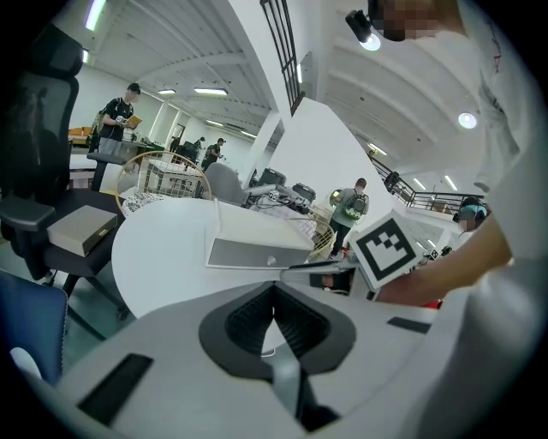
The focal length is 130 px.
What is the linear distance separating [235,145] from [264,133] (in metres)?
3.525

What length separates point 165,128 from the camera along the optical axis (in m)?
3.826

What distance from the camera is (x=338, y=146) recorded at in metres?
3.189

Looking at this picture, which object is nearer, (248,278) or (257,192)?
(248,278)

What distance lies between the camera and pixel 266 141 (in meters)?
2.855

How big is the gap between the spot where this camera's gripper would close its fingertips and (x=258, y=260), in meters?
0.152

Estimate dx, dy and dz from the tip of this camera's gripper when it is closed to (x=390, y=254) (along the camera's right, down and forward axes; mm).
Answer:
(116, -16, -4)

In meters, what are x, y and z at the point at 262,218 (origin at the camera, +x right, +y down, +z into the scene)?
(-0.029, -0.002, 0.350)

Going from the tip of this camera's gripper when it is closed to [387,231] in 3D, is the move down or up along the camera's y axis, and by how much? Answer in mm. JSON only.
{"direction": "up", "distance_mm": 39}

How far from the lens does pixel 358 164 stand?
316.7 cm

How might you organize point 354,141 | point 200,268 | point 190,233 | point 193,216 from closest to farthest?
point 200,268
point 190,233
point 193,216
point 354,141

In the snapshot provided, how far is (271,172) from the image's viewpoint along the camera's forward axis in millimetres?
3019

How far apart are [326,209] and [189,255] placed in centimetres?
367.9

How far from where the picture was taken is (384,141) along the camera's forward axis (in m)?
4.833

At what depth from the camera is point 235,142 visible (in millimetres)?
5536

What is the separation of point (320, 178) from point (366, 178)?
1.401 m

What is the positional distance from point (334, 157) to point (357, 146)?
2.681ft

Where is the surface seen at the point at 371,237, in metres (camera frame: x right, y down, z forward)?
(0.109, 0.021, 0.123)

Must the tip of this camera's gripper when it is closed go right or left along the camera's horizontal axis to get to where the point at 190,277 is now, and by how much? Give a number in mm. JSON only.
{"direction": "left", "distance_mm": 140}

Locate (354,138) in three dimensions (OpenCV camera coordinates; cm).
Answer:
(234.9, -234.6, 304.8)

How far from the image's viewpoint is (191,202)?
0.395 metres

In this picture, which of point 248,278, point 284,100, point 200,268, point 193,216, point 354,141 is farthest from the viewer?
point 354,141

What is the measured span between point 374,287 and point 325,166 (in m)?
3.865

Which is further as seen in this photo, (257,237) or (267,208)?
(267,208)

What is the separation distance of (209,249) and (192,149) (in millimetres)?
3610

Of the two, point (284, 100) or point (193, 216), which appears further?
point (284, 100)

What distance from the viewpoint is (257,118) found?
392.4 cm
